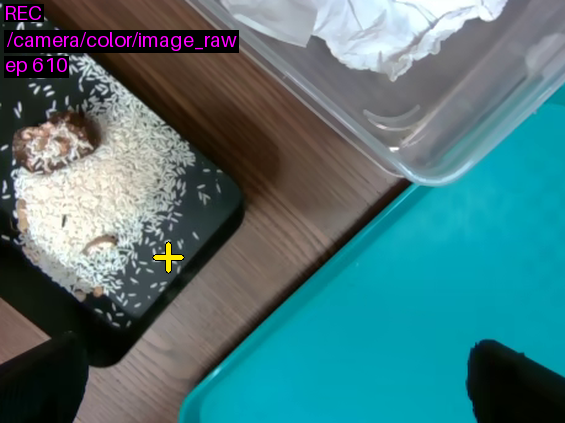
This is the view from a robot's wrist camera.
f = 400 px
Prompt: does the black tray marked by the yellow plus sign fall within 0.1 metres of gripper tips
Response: No

